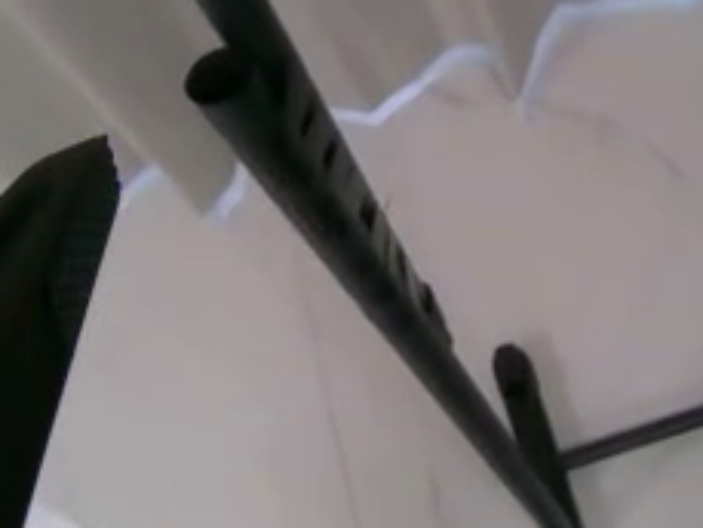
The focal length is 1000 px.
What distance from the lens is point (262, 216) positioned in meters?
1.209

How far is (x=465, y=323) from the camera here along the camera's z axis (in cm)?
106.5

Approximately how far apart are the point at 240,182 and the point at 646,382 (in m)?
0.544

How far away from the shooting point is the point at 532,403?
3.215 ft

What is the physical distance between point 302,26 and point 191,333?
0.371 m

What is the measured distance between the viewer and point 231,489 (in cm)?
106.5

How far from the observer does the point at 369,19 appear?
1123 mm

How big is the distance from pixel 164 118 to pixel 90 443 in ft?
1.220

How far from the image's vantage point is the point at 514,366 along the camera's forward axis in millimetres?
996

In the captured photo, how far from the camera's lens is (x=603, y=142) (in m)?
1.114

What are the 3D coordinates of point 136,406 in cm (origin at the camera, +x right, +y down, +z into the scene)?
(-23.7, 15.8, 114.7)

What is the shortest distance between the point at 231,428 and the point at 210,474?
0.171 feet

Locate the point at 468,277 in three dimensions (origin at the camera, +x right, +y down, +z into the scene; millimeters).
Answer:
(129, 14, 1093)

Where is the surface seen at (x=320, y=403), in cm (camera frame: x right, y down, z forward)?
(-3.0, 14.7, 107.7)

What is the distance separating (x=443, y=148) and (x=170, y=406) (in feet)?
1.404

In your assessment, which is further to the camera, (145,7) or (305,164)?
(145,7)

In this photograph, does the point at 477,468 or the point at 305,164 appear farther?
the point at 477,468

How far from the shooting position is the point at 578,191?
43.17 inches

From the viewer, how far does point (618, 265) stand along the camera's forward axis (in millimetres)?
1042

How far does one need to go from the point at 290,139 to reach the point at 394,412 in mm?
732
